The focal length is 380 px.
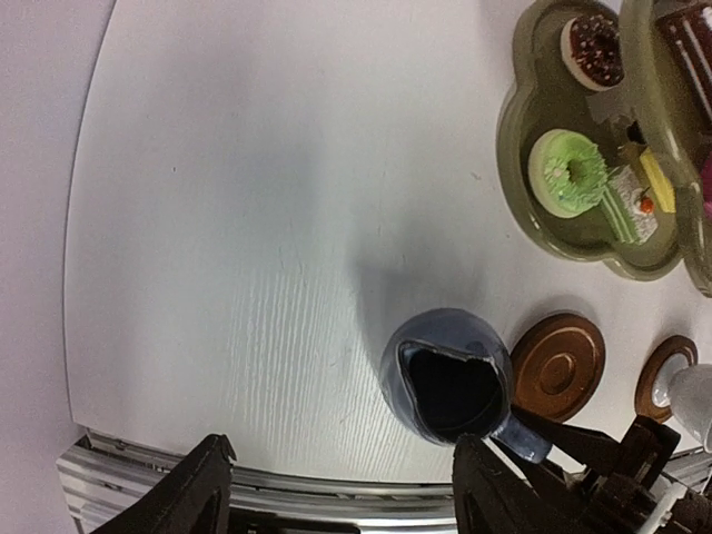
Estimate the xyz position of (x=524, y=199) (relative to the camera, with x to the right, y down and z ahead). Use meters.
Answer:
(0.134, -0.046, 0.260)

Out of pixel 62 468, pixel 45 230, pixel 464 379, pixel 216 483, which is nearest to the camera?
pixel 216 483

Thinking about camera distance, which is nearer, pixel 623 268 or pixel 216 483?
pixel 216 483

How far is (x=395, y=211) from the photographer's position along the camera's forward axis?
271 mm

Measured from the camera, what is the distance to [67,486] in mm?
271

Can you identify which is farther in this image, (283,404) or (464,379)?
(283,404)

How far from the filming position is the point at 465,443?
0.284 ft

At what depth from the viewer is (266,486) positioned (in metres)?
0.29

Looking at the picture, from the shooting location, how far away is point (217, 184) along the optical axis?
0.26 meters

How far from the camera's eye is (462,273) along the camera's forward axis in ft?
0.92

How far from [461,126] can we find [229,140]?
17.2cm

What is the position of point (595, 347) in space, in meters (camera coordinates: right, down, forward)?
(0.228, 0.079, 0.288)

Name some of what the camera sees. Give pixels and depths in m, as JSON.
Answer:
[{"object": "coaster", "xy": [556, 365], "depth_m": 0.291}]

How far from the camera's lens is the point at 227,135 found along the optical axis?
0.842 feet

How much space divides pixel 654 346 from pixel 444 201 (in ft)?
0.97

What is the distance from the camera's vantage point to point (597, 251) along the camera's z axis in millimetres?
271

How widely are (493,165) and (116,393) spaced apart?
366 millimetres

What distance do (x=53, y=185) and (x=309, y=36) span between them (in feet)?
0.75
